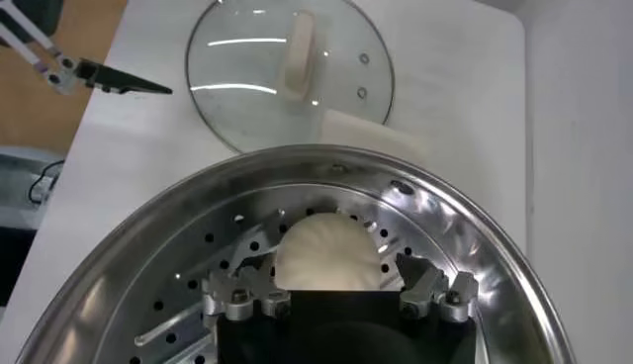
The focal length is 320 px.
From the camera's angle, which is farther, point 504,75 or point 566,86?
point 504,75

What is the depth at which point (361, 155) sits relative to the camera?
24.0 cm

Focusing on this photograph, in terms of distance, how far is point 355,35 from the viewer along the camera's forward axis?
47.4 centimetres

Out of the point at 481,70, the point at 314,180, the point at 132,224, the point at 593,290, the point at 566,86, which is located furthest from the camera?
the point at 481,70

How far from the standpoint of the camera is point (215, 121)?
0.409m

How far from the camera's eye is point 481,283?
0.231 m

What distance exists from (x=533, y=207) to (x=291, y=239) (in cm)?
39.2

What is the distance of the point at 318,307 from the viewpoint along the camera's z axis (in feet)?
0.498

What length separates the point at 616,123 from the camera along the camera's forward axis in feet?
1.209

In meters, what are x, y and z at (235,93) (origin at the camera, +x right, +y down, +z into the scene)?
(-0.110, -0.118, 0.423)

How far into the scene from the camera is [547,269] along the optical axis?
412mm

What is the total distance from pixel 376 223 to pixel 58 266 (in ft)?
1.126

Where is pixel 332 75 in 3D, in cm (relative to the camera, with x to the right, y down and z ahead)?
(1.8, -15.0, 45.1)

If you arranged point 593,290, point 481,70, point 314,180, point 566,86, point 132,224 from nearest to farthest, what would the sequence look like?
point 132,224, point 314,180, point 593,290, point 566,86, point 481,70

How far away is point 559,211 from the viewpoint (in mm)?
413

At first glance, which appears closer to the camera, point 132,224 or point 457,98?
point 132,224

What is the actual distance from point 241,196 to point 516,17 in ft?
1.889

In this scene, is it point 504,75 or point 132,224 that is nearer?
point 132,224

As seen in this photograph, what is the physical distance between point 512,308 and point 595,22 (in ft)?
1.440

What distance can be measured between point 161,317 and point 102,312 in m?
0.042

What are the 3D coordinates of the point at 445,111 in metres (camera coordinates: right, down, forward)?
(0.183, -0.105, 0.471)

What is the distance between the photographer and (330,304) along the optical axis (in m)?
0.153

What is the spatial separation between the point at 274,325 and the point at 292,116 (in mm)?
324
